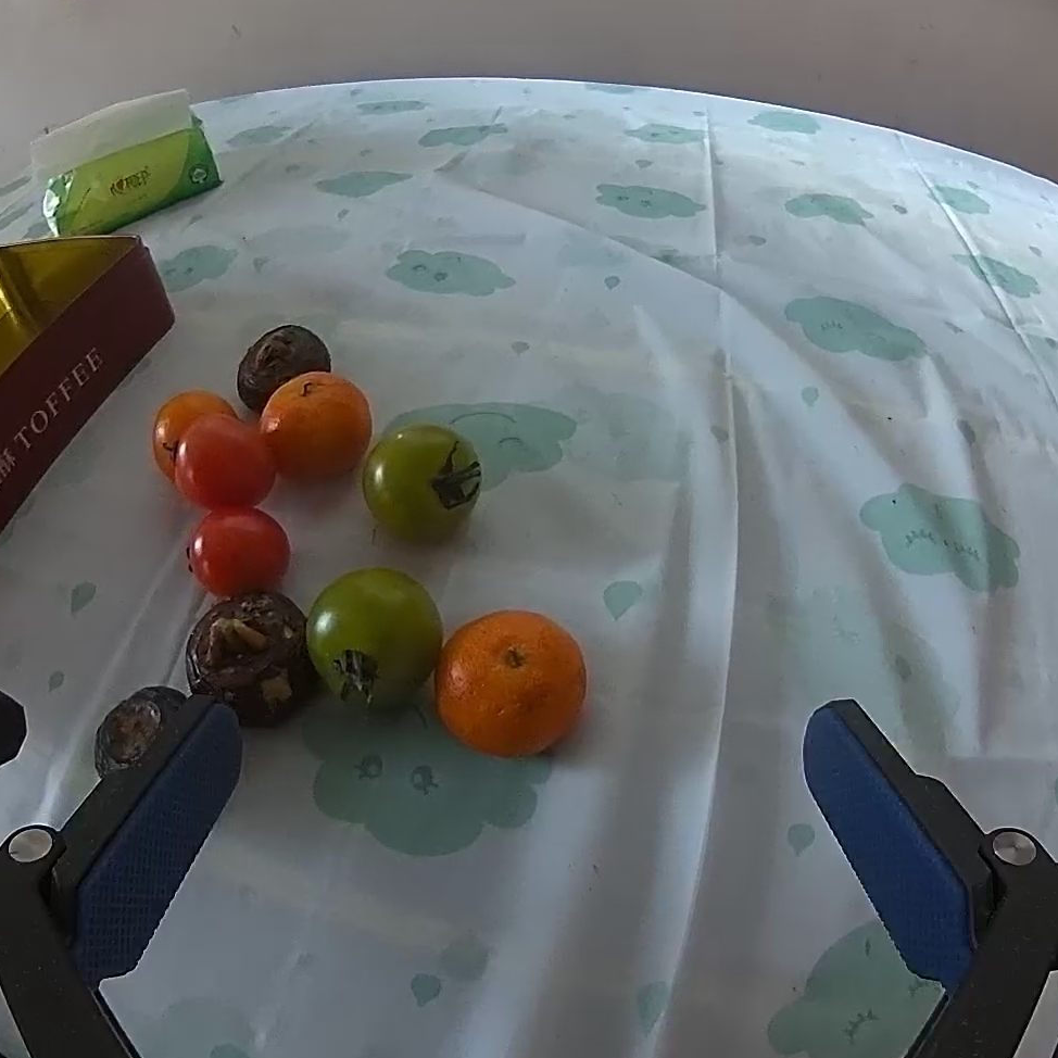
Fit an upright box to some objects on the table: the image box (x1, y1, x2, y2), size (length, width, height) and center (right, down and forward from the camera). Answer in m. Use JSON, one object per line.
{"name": "green tomato", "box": [306, 568, 443, 708], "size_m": [0.032, 0.029, 0.033], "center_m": [-0.039, 0.034, 0.173]}
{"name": "red tomato", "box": [187, 508, 291, 599], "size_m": [0.027, 0.026, 0.027], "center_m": [-0.088, 0.012, 0.195]}
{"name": "red tomato", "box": [174, 414, 276, 509], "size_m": [0.027, 0.026, 0.041], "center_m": [-0.097, -0.013, 0.206]}
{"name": "green tomato", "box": [362, 424, 481, 542], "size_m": [0.033, 0.028, 0.032], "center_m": [-0.032, -0.010, 0.206]}

